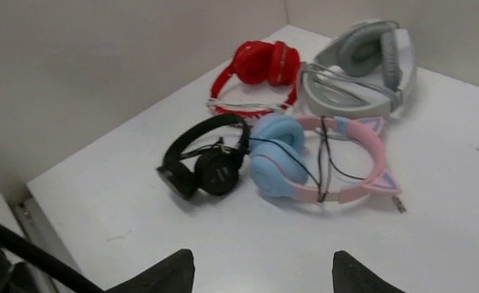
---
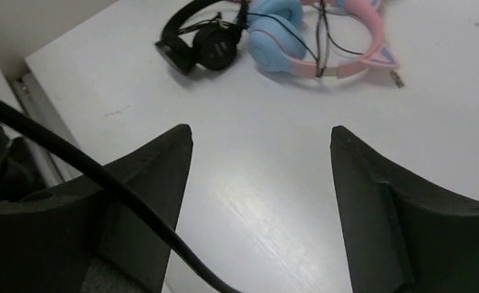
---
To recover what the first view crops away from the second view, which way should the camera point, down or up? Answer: Down.
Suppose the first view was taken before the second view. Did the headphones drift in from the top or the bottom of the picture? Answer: The bottom.
